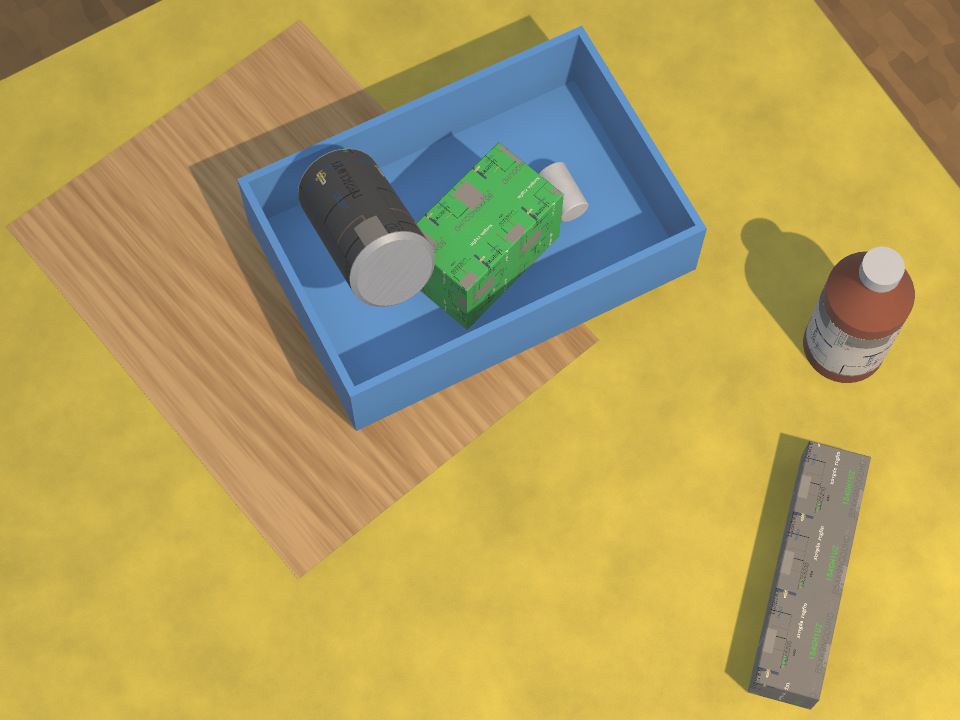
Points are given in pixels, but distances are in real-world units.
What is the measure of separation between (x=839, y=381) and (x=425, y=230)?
34.3 cm

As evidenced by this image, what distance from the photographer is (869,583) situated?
1.395 metres

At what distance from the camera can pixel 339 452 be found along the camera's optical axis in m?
1.430

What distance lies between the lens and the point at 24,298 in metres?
1.476

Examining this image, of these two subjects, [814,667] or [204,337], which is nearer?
[814,667]

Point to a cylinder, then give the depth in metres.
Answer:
(568, 188), 1.482 metres

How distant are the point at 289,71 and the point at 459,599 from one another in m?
0.470

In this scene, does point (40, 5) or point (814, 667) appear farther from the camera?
point (40, 5)

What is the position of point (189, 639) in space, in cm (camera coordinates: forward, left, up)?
(137.7, 21.4, -20.6)

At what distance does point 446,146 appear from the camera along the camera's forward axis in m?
1.523

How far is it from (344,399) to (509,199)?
0.197 metres

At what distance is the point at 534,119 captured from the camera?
153.3cm

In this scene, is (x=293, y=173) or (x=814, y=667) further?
(x=293, y=173)

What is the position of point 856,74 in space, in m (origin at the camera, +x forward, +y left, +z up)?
(1.554, -0.313, 0.237)

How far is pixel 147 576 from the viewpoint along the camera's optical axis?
1.394m

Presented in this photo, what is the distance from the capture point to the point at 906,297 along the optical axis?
53.32 inches

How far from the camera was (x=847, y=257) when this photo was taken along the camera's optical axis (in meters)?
1.375

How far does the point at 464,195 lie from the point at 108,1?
1.274m
